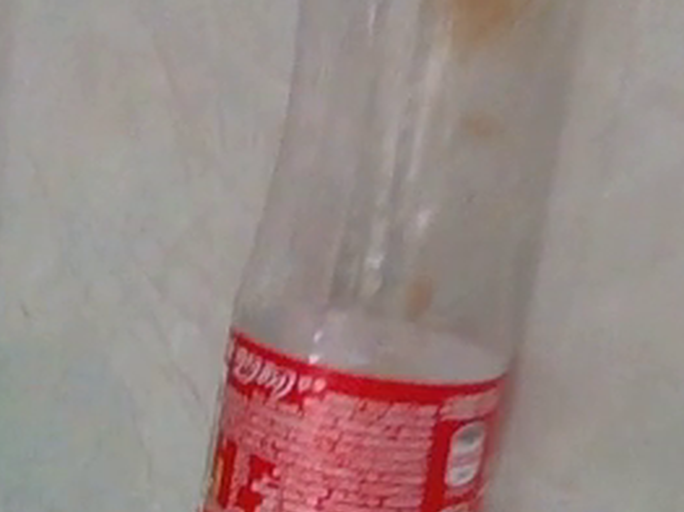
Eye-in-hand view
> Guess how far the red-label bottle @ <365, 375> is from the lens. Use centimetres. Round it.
~21 centimeters
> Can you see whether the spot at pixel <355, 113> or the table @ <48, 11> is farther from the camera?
The table @ <48, 11>
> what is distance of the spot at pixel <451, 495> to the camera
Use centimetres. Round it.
~22 centimeters
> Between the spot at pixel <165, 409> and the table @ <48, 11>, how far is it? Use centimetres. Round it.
~13 centimeters
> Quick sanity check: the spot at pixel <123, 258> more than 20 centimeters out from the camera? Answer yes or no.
Yes
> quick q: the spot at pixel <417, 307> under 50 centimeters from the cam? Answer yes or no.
Yes
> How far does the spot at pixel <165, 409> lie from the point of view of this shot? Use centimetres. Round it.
~29 centimeters
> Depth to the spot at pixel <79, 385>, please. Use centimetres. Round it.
~31 centimeters
